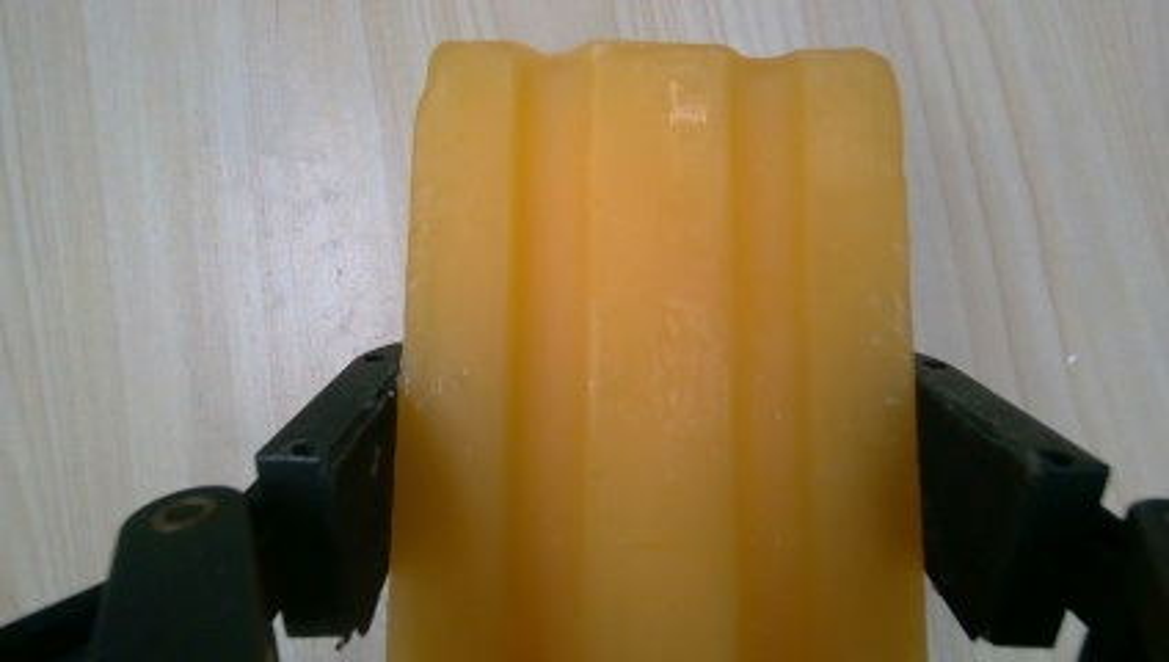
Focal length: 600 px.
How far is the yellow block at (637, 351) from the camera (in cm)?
7.8
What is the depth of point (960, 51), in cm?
17.8
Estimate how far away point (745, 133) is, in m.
0.082
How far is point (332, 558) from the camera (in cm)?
6.5
